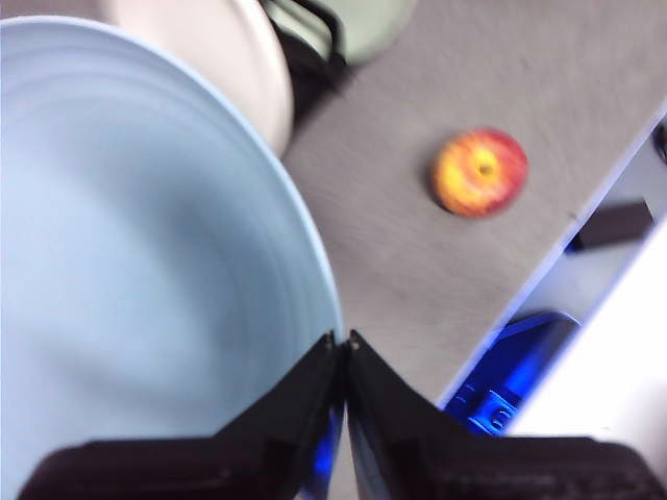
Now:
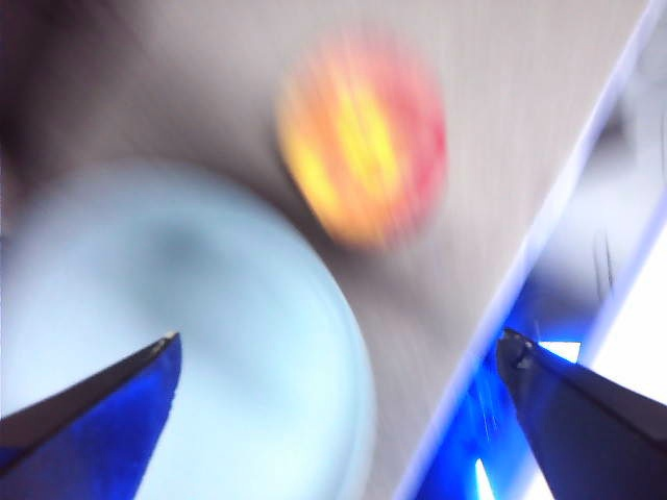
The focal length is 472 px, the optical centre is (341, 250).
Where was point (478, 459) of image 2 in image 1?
on the gripper
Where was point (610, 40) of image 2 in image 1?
[625, 109]
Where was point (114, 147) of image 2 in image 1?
[300, 138]
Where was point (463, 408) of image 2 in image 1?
on the gripper
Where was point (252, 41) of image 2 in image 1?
[395, 84]
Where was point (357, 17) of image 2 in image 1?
[465, 77]
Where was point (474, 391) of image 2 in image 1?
on the gripper
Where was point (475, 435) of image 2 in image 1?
on the gripper
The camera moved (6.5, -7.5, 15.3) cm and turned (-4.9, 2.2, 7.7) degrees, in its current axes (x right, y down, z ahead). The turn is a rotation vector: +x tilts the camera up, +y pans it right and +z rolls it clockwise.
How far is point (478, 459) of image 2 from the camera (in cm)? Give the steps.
In image 1: it moves with the camera, so can't triangulate
Depth by eye ≈ 8.3 cm
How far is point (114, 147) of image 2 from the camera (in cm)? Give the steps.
In image 1: (300, 138)
Lens distortion: small
With the camera's turn undone = (300, 138) rotated by (4.9, -2.2, -7.7) degrees = (263, 102)
Disparity in x = 263 - 114 = 149 px
Pixels from centre = 263 - 341 = -78 px
Depth = (focal length * move right - pixels from centre * move ahead) / disparity = (472 * 6.5 - (-78) * 15.3) / 149 = (3068 - (-1193.4)) / 149 = 4261.4 / 149 = 28.6 cm
